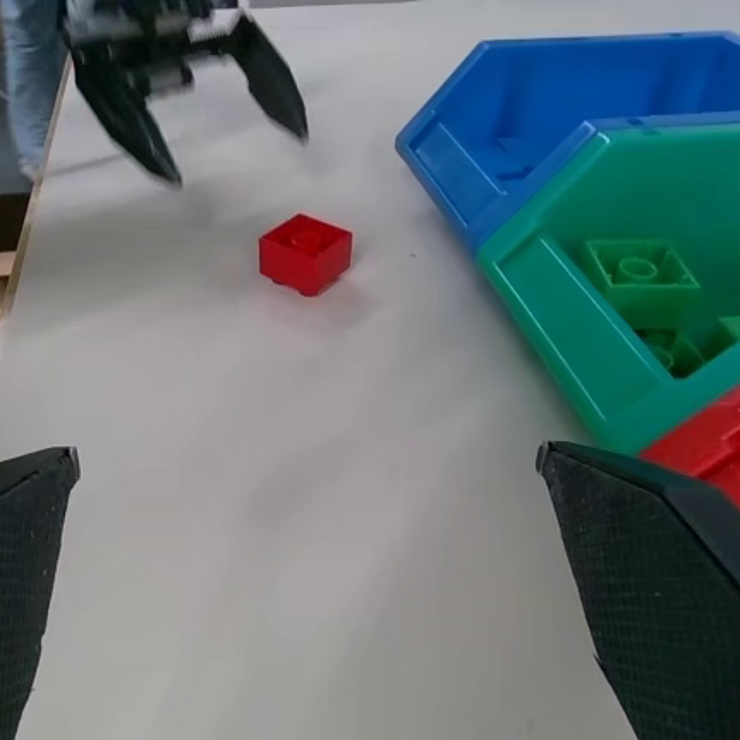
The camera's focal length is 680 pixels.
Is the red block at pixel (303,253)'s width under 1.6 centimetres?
No.
